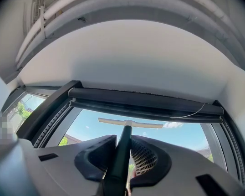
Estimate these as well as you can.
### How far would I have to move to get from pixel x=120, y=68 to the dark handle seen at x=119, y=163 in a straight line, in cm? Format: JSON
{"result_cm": 30.0}

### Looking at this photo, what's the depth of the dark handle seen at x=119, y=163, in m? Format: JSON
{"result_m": 0.064}

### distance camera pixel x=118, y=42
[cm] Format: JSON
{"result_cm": 22.1}

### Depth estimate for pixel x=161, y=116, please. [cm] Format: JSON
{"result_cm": 20.2}

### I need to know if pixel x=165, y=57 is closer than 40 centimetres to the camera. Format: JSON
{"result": true}

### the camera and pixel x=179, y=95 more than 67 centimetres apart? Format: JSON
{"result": false}

